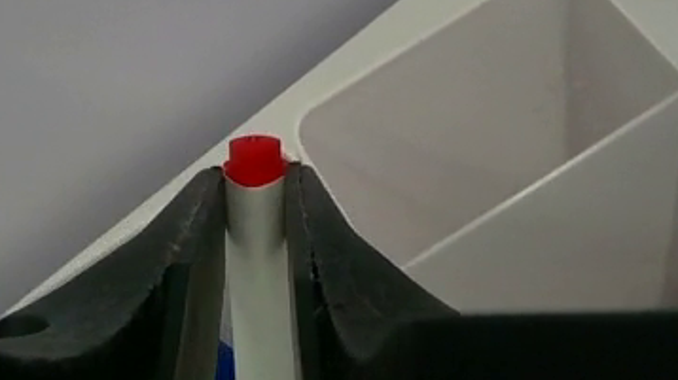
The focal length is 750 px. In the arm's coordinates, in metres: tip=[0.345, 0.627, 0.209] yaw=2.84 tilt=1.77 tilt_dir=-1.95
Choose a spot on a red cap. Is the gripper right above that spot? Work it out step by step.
Red cap: pixel (254, 165)
Spot straight below the gripper: (255, 187)
Gap right in the image ≈ 0.005 m
Gap up in the image ≈ -0.005 m (measured parallel to the ground, though from here the point appears above the landing spot)
Image right, in the arm's axes = (cos(yaw), sin(yaw)) = (cos(2.84), sin(2.84)) = (-0.955, 0.297)
Image up, in the arm's axes = (-sin(yaw), cos(yaw)) = (-0.297, -0.955)
Move = gap right × image right + gap up × image up = 0.005 × (-0.955, 0.297) + (-0.005) × (-0.297, -0.955) = (-0.003, 0.006) m
Target = tip + move = (0.345, 0.627) + (-0.003, 0.006) = (0.342, 0.633) m
Distance to move = √((-0.003)² + 0.006²) = 0.007 m
Lined up (within 0.02 m)? 0.007 < 0.02, so yes
